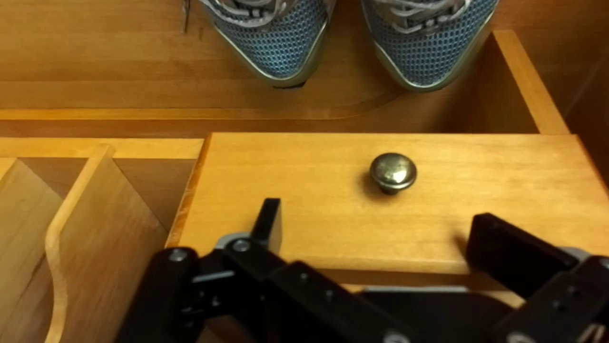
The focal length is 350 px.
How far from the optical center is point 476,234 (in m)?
0.153

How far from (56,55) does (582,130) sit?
1.741ft

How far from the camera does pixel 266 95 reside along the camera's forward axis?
390 millimetres

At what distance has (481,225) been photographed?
149mm

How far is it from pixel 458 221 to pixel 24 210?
27.6cm

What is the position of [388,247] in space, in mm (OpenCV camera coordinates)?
(37, 33, 156)

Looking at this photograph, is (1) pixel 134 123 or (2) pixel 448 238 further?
(1) pixel 134 123

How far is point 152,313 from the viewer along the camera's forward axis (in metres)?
0.084

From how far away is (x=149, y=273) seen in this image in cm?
9.9

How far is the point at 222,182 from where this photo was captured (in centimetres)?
18.7

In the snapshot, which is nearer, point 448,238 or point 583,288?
point 583,288

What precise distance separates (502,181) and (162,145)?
0.205 metres

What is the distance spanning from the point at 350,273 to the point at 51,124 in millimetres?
439

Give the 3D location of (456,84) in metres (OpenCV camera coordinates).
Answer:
(0.145, -0.086, 0.338)

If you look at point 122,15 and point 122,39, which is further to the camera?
point 122,39

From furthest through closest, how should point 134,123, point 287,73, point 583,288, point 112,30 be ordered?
point 134,123, point 112,30, point 287,73, point 583,288

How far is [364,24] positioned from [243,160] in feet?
0.634

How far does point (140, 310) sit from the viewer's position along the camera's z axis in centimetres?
8.5

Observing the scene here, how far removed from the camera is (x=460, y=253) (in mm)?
152

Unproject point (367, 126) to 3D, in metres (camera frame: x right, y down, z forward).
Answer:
(0.069, -0.052, 0.397)

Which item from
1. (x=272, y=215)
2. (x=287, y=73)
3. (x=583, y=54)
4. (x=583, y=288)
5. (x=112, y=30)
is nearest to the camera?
(x=583, y=288)

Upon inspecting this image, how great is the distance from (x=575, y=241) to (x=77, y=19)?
0.420 metres

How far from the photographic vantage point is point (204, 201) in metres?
0.179
